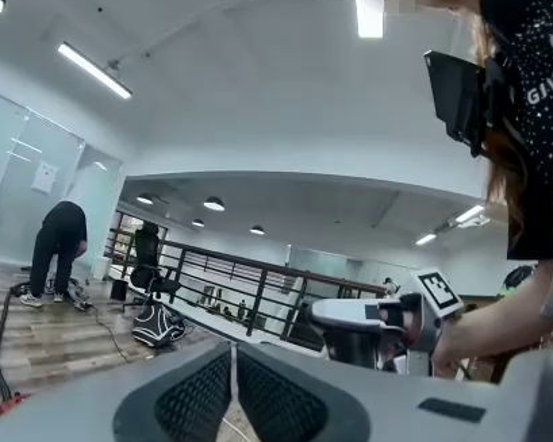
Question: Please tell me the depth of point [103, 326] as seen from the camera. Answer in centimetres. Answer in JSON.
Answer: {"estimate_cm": 133}

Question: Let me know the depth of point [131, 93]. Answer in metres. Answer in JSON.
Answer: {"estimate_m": 2.28}

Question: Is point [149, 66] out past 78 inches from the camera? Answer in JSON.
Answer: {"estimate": true}

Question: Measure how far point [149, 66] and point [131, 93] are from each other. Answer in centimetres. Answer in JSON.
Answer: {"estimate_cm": 85}

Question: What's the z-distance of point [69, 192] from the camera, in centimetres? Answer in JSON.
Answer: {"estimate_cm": 248}

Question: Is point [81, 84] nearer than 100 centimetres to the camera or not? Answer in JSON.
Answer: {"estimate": false}

